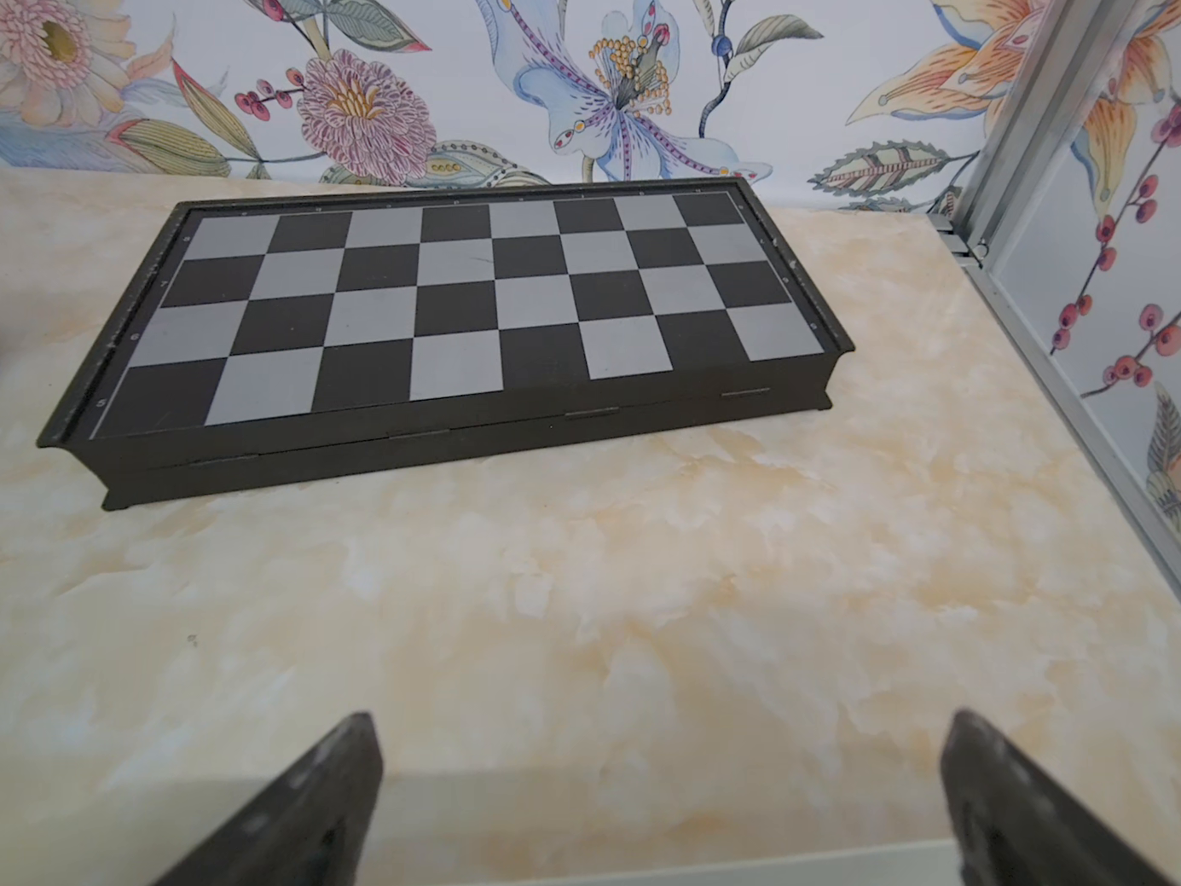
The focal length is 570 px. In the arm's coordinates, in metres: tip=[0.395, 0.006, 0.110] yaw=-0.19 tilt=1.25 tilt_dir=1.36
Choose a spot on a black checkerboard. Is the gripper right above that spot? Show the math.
Black checkerboard: at (357, 308)
Spot straight below the gripper: (638, 881)
Gap right in the image ≈ -0.135 m
Gap up in the image ≈ 0.185 m
Image right, in the arm's axes = (cos(yaw), sin(yaw)) = (cos(-0.19), sin(-0.19)) = (0.982, -0.189)
Image up, in the arm's axes = (-sin(yaw), cos(yaw)) = (0.189, 0.982)
Move = gap right * image right + gap up * image up = -0.135 * (0.982, -0.189) + 0.185 * (0.189, 0.982) = (-0.098, 0.207) m
New position = tip + move = (0.395, 0.006) + (-0.098, 0.207) = (0.297, 0.213) m
Distance to move = sqrt((-0.098)^2 + 0.207^2) = 0.229 m
Lined up (within 0.02 m)? 0.229 >= 0.02, so no
